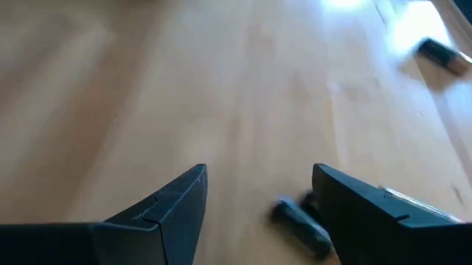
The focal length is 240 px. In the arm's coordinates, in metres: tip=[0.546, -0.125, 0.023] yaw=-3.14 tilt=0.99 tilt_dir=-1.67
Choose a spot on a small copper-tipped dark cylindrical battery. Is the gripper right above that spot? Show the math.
Small copper-tipped dark cylindrical battery: pixel (446, 57)
Going straight down, the gripper lands at: (252, 194)
Offset right in the image ≈ 0.181 m
Offset up in the image ≈ 0.136 m
Image right, in the arm's axes = (cos(yaw), sin(yaw)) = (cos(-3.14), sin(-3.14)) = (-1.000, -0.002)
Image up, in the arm's axes = (-sin(yaw), cos(yaw)) = (0.002, -1.000)
Move = offset right × image right + offset up × image up = 0.181 × (-1.000, -0.002) + 0.136 × (0.002, -1.000) = (-0.181, -0.136) m
New position = tip + move = (0.546, -0.125) + (-0.181, -0.136) = (0.365, -0.261) m
Distance to move = √((-0.181)² + (-0.136)²) = 0.226 m
Lined up (within 0.02 m)? 0.226 ≥ 0.02, so no
